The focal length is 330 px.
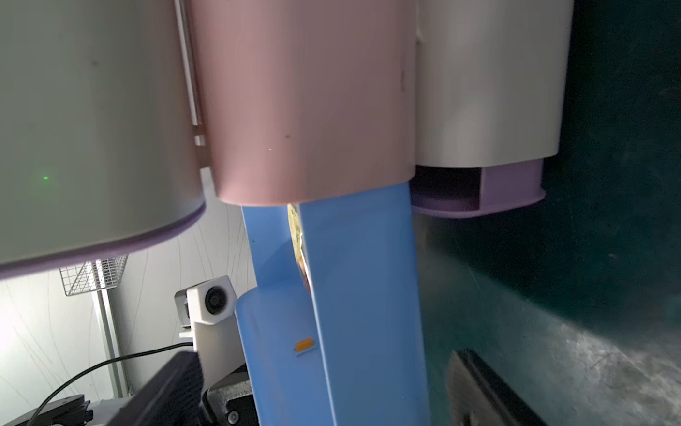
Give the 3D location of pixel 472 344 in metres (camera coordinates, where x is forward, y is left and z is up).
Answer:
(0.216, -0.080, -0.075)

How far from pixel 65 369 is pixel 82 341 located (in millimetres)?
82

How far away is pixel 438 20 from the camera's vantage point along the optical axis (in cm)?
10.8

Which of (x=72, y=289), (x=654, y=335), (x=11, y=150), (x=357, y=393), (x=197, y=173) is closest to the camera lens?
(x=11, y=150)

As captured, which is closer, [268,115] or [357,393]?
[268,115]

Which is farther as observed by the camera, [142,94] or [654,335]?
[654,335]

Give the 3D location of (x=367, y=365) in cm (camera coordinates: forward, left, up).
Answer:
(11.5, -0.9, -4.8)

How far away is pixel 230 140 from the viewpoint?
0.091 meters

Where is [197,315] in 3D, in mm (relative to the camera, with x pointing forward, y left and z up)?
(253, 115, -76)

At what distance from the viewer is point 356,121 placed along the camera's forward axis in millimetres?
95

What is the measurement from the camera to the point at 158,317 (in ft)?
2.675

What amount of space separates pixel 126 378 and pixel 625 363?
1019mm

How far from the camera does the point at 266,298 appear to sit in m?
0.262

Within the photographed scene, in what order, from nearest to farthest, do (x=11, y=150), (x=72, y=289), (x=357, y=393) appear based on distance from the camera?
(x=11, y=150)
(x=357, y=393)
(x=72, y=289)

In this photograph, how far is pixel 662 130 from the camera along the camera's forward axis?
0.411 ft

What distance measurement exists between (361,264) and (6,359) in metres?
1.046

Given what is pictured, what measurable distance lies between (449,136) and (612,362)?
114mm

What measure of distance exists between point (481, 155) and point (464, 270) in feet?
0.355

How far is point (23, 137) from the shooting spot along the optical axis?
0.066m

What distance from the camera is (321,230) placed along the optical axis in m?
0.100

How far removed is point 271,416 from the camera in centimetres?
19.7

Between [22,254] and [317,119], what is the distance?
7.8 centimetres
